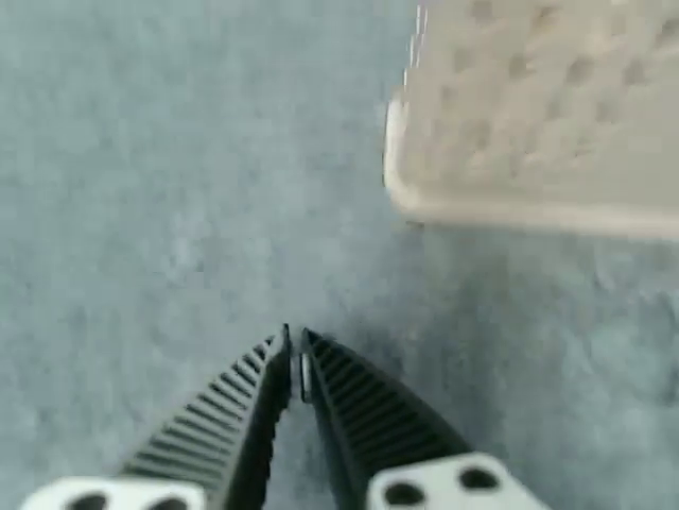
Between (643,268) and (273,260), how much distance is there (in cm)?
12.8

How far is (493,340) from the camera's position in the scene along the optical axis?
0.158m

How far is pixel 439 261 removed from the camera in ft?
0.548

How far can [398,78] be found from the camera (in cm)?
19.7

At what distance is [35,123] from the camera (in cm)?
18.9

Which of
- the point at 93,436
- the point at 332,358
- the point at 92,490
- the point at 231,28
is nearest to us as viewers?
the point at 92,490

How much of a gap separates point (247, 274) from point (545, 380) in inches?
4.09

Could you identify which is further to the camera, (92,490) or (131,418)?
(131,418)

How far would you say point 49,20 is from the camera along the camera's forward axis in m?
0.211

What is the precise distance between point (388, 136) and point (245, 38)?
0.080 m

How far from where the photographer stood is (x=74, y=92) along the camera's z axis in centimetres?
19.5

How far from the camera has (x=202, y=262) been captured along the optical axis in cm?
16.8

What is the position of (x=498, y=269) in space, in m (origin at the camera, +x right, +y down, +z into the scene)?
(0.056, 0.003, 0.166)

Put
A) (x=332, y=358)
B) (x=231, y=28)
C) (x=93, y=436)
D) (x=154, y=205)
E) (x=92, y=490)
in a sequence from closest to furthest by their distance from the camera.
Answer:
(x=92, y=490) < (x=332, y=358) < (x=93, y=436) < (x=154, y=205) < (x=231, y=28)

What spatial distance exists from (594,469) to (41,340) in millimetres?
179

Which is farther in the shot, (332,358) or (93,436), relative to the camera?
(93,436)

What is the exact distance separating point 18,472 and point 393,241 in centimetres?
13.8

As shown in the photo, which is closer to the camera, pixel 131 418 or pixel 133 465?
pixel 133 465

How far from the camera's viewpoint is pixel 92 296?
163mm

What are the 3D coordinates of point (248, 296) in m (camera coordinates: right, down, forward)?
(-0.030, 0.013, 0.163)

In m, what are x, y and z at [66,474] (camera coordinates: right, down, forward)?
(-0.081, 0.064, 0.143)

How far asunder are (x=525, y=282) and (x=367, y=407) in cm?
9.2

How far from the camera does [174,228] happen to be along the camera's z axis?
17.2 cm
